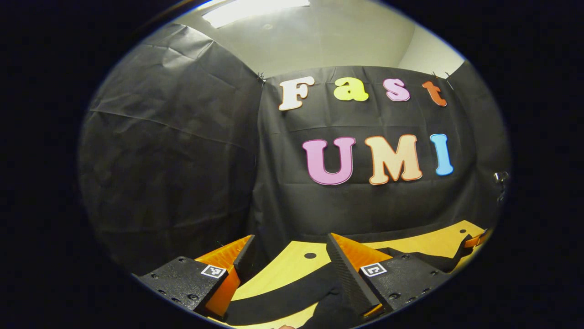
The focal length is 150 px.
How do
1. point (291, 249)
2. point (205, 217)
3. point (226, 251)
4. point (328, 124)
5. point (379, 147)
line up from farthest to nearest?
point (328, 124) > point (379, 147) > point (291, 249) > point (205, 217) > point (226, 251)

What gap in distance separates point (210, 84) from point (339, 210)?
102.3cm

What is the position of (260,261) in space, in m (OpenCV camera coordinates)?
(-0.218, 0.741, 0.779)

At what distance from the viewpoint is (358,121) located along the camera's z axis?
0.74 m

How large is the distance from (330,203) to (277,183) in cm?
36.4

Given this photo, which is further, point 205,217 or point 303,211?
point 303,211

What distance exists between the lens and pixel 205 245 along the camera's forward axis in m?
0.42

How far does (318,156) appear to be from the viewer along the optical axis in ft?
2.68

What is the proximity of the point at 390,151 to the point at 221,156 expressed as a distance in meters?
0.88

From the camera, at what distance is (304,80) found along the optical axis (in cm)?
93.3

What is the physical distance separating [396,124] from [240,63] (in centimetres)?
112.5

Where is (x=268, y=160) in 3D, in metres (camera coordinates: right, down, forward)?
(-0.162, -0.047, 0.964)

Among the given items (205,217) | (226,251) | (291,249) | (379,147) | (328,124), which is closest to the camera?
(226,251)

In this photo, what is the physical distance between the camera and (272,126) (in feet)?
3.23

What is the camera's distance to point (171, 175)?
35.9cm

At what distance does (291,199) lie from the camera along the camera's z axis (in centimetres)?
85.8

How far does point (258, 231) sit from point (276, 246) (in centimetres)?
18.3

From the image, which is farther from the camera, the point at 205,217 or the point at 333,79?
the point at 333,79

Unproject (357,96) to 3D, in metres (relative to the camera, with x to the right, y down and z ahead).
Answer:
(0.415, -0.504, 0.757)

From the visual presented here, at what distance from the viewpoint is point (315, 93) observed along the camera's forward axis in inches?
34.61

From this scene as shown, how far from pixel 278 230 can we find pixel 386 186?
2.436ft

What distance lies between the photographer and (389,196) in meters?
0.65
